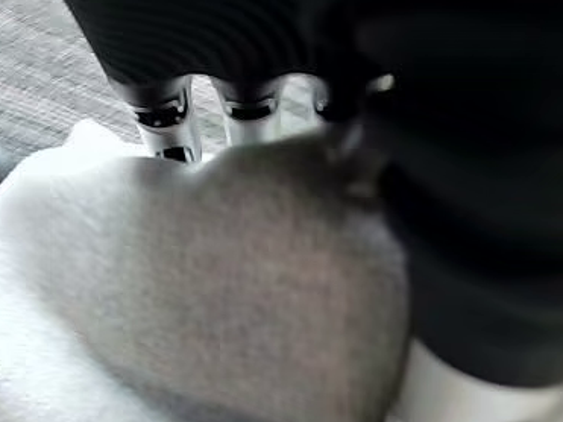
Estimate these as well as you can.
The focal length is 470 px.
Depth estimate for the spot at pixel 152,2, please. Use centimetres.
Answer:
About 8.5 centimeters.
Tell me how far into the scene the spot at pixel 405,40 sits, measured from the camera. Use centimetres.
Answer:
About 6.0 centimeters.
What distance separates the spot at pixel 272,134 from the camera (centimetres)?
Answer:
Close to 14.7 centimeters.
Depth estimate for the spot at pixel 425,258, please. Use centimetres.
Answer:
It's roughly 6.7 centimeters from the lens.
